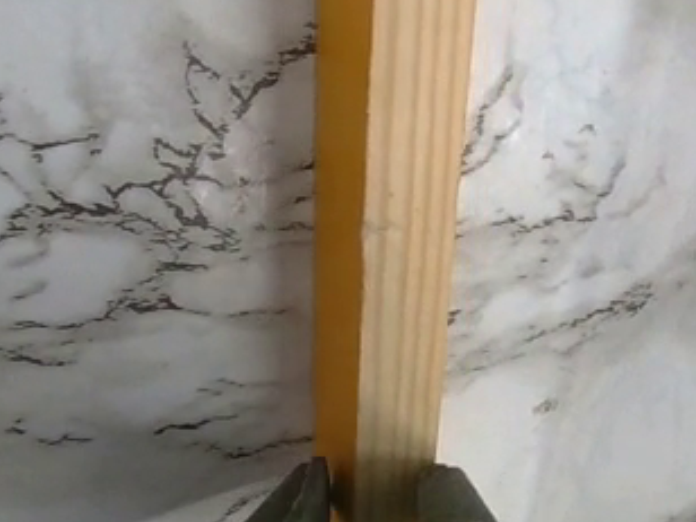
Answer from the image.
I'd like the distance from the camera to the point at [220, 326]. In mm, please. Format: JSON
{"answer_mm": 140}
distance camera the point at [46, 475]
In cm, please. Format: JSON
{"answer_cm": 13.7}
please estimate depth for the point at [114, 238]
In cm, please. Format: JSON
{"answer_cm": 12.8}
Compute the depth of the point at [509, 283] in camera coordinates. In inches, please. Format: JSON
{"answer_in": 6.4}
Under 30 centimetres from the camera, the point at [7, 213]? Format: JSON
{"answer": true}
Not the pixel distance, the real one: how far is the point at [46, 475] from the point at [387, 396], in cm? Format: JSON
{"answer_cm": 5.4}
